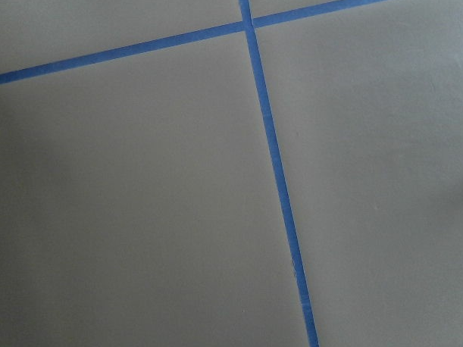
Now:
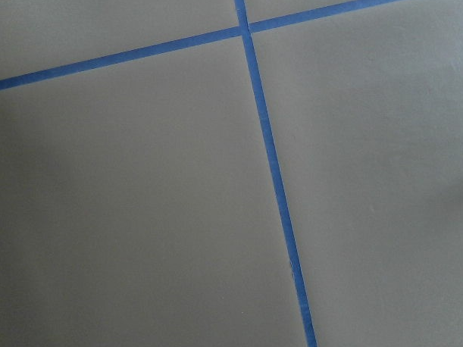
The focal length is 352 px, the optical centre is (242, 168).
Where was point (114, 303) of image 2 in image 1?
[114, 301]
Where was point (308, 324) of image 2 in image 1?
[310, 323]
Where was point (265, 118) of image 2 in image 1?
[268, 115]
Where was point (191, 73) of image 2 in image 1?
[193, 69]
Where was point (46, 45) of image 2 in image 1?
[46, 39]
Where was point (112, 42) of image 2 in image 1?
[113, 36]
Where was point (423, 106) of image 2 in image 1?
[428, 103]
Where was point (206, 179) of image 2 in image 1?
[208, 176]
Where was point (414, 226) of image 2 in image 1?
[417, 225]
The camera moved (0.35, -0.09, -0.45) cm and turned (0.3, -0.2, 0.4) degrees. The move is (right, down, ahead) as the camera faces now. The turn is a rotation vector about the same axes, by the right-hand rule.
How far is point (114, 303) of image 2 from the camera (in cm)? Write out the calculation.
Match in image 1: (114, 301)
Lens distortion: small
Corrected for the turn = (114, 301) rotated by (-0.3, 0.2, -0.4) degrees = (116, 304)
Parallax in x = 116 - 114 = 2 px, too small to triangulate
Depth ≈ 37.9 cm
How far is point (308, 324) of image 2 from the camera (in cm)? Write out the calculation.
Match in image 1: (310, 323)
Lens distortion: small
Corrected for the turn = (310, 323) rotated by (-0.3, 0.2, -0.4) degrees = (313, 325)
Parallax in x = 313 - 308 = 5 px, too small to triangulate
Depth ≈ 38.3 cm
